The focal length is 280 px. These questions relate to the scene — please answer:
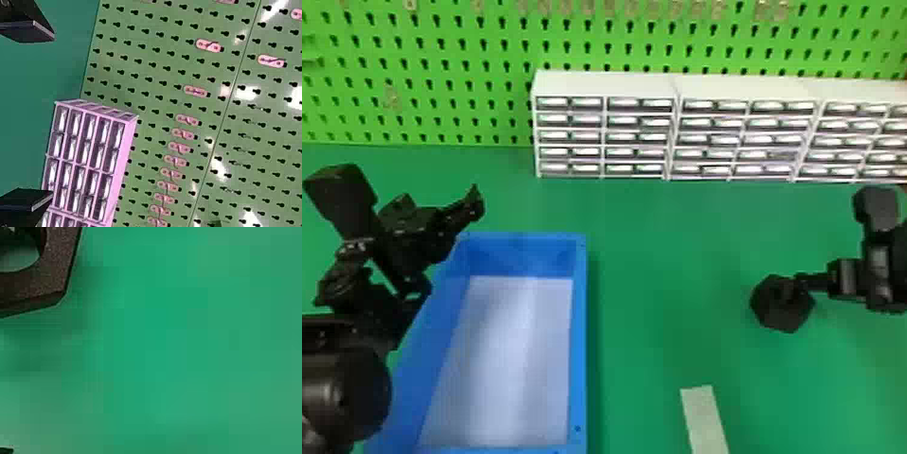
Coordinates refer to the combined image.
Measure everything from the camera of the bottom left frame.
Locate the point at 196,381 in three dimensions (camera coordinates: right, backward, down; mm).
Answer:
(46, -282, 40)

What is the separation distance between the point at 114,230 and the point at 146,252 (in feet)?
0.12

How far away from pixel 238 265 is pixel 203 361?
11.5 centimetres

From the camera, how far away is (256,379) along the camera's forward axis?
1.032 ft

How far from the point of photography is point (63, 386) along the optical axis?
22.8cm

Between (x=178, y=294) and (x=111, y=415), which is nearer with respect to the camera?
(x=111, y=415)

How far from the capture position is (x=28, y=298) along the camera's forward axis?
0.17m

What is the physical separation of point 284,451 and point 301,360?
0.365ft

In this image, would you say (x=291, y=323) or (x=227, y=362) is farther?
(x=291, y=323)

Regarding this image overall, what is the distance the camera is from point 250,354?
31.2 centimetres

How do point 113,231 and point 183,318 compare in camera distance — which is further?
point 183,318

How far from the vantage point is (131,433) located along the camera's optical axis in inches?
9.86

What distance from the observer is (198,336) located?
0.28 m

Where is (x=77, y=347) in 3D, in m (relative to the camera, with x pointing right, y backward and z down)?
(-0.060, -0.233, 0.005)

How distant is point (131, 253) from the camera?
0.844 feet

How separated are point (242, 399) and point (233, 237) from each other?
0.584 feet

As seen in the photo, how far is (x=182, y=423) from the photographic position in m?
0.27

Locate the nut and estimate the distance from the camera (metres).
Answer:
(4, 291), 0.169 metres
